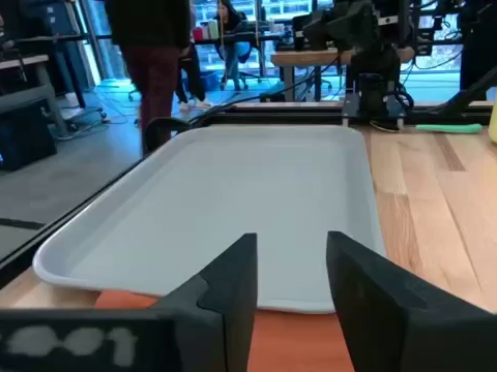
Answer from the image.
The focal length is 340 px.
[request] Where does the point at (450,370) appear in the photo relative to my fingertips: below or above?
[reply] In the photo, the point at (450,370) is below the fingertips.
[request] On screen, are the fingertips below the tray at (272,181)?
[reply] Yes.
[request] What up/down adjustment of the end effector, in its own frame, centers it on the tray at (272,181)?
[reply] Go 0.101 m down.
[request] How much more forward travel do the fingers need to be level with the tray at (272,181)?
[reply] It's 0.370 m.
